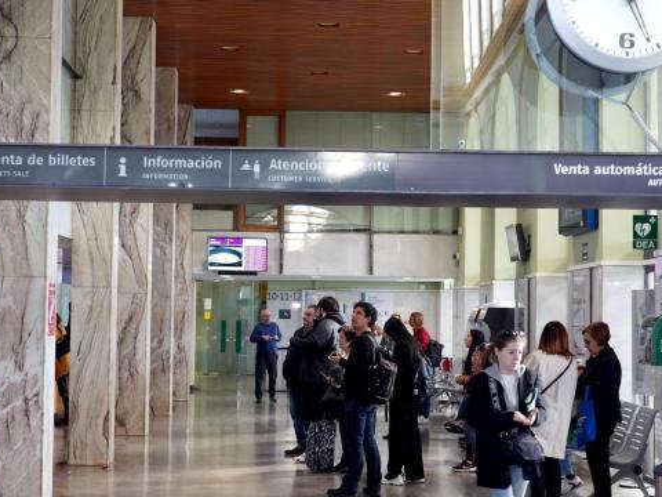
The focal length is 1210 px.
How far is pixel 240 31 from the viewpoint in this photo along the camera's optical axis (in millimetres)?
16233

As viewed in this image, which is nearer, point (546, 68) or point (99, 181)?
point (99, 181)

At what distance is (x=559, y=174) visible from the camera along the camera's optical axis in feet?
21.3

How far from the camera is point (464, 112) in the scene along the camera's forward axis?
29.9 feet

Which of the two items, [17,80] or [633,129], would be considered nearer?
[633,129]

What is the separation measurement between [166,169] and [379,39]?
10.5 meters

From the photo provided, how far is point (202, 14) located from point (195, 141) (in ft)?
30.2

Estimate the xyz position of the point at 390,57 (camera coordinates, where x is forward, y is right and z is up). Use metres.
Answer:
(17.75, 0.88, 2.81)

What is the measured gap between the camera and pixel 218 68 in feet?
61.8

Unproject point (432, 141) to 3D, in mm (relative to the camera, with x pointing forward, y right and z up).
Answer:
(9282, 781, 824)

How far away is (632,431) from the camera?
10.0m

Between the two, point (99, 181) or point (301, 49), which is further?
point (301, 49)

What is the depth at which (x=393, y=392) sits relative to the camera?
1047cm

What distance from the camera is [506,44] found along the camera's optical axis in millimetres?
9052

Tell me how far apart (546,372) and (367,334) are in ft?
5.76

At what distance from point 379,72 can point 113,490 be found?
34.0 ft

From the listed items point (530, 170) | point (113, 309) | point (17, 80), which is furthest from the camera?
point (113, 309)

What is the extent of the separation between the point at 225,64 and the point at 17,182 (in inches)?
482

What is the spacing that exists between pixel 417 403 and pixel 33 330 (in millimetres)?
3375

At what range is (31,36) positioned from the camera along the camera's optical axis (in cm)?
956

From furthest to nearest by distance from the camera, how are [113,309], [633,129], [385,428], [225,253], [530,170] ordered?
1. [225,253]
2. [385,428]
3. [113,309]
4. [633,129]
5. [530,170]

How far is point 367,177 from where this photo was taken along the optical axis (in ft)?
21.5

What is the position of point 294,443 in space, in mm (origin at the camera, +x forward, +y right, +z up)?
(13997, -423, -2262)
